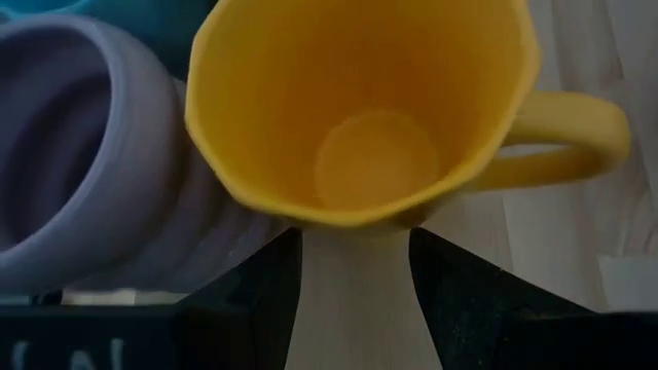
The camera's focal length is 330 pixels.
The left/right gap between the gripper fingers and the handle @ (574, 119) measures 5 cm to the right.
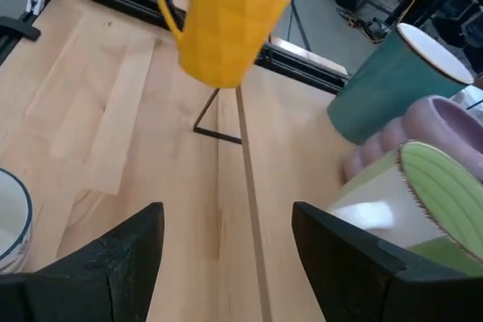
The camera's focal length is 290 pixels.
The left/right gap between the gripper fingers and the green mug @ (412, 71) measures 20 cm to the right.
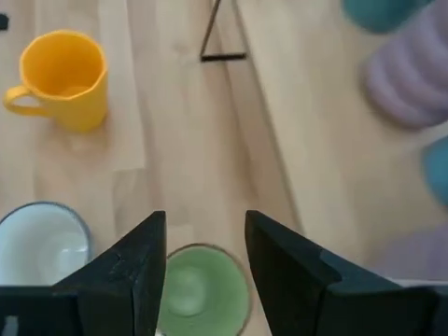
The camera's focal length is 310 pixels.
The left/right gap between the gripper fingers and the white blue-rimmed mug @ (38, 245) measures 16 cm to the left.
